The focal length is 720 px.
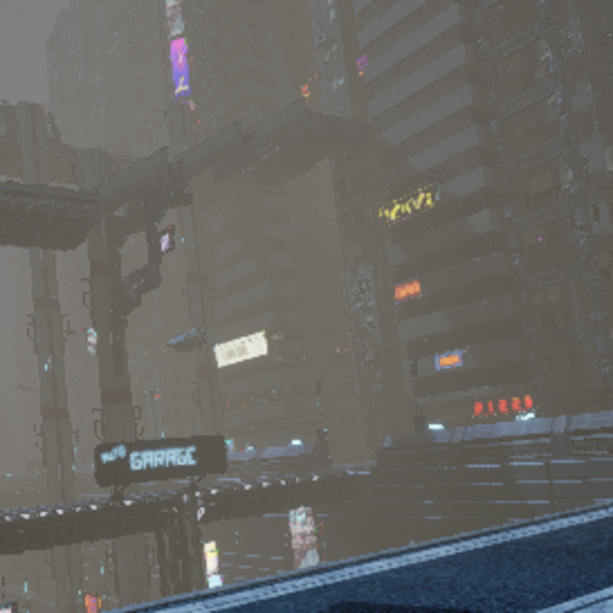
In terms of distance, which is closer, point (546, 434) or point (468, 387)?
point (546, 434)

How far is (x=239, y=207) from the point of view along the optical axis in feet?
252

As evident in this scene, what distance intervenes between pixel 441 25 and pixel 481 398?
27041 millimetres

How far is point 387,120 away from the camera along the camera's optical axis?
60.3 m

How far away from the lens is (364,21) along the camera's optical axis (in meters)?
62.6

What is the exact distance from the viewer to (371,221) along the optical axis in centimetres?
6355

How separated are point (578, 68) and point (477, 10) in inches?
330

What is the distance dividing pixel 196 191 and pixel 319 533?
3562 cm

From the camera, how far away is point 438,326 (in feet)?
181

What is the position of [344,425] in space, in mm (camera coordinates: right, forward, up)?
(3526, 75119, -12548)

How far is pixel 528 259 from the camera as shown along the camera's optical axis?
53.8 metres

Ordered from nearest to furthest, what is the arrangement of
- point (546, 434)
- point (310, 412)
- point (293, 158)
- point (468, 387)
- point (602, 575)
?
point (602, 575), point (546, 434), point (468, 387), point (293, 158), point (310, 412)

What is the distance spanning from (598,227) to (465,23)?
57.3ft

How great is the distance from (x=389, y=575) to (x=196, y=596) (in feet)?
8.01

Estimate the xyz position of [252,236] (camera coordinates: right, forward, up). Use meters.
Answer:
(-5.96, 74.95, 6.84)

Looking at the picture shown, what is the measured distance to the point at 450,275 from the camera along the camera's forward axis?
2153 inches

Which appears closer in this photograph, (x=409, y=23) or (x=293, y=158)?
(x=409, y=23)

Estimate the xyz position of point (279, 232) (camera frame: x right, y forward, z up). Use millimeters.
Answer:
(-3227, 74927, 7220)

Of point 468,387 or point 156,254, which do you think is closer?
point 156,254

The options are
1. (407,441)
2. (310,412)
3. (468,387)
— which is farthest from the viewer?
(310,412)

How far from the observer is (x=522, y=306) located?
5138 cm

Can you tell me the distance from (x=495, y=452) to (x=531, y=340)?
1295 cm

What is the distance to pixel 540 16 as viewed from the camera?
170 ft
